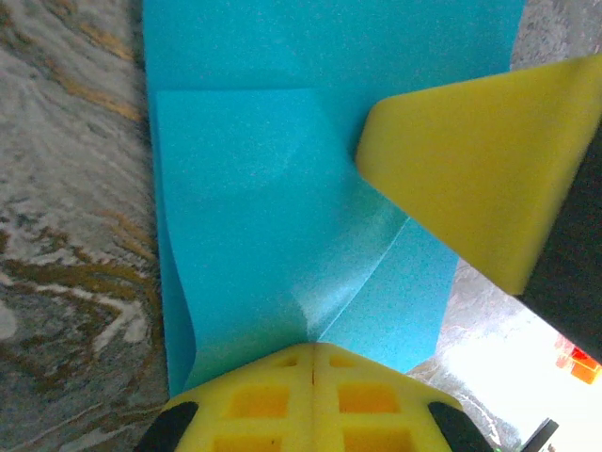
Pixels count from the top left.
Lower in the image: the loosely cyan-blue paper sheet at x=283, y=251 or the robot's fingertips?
The robot's fingertips

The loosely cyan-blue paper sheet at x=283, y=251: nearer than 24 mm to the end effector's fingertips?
No

